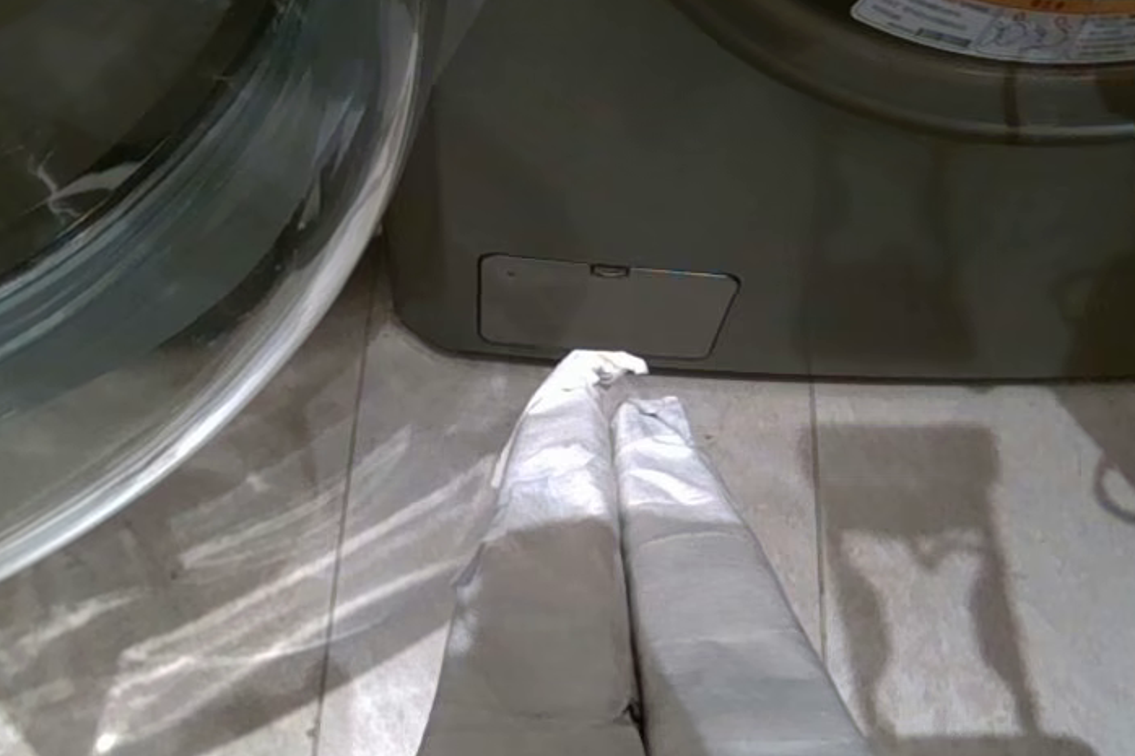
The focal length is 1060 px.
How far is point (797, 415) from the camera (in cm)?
76.8
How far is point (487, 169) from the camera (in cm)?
56.4
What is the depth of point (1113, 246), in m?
0.61
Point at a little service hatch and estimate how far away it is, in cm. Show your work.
Pixel: (607, 308)
Edge pixels: (478, 299), (725, 322)
Apparent size = sqrt((725 - 478)**2 + (322 - 299)**2) = 248 px
Physical size ~ 16.2 cm
Distance from the camera = focal length * physical size / apparent size = 1060 * 16.2 / 248 = 69.2 cm
